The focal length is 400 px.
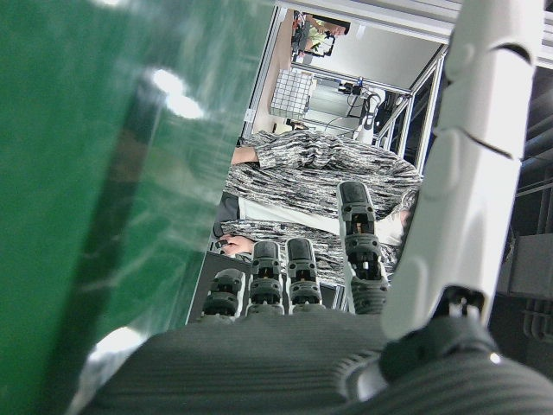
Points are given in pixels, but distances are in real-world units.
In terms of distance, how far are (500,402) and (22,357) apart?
0.663 feet

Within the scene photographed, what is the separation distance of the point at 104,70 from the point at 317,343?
16.3cm

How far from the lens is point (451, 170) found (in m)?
0.15

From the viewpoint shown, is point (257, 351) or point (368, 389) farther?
point (257, 351)

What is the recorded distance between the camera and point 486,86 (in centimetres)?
18.8

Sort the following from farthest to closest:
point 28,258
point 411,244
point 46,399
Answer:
point 46,399 → point 28,258 → point 411,244

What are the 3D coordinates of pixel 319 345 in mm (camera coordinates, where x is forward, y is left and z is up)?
(191, -20, -64)

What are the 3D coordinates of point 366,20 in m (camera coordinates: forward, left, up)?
(0.577, -0.128, 0.274)

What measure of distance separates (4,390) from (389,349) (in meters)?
0.17

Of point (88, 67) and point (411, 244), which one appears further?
point (88, 67)

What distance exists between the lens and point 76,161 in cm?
18.5

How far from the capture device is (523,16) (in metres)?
0.19

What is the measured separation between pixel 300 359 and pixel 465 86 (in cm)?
15.1

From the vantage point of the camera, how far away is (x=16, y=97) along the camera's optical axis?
0.451 ft

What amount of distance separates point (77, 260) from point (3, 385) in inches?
2.53

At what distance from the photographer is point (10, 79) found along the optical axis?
13.3 centimetres

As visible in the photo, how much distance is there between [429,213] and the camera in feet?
0.43

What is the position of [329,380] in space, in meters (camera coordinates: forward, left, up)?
(0.146, -0.019, -0.062)

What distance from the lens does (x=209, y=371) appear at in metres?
0.19

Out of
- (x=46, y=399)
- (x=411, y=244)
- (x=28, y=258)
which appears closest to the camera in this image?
(x=411, y=244)

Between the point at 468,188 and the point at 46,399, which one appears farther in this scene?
the point at 46,399

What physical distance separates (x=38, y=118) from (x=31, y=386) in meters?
0.14

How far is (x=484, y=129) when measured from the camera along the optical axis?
7.23 inches
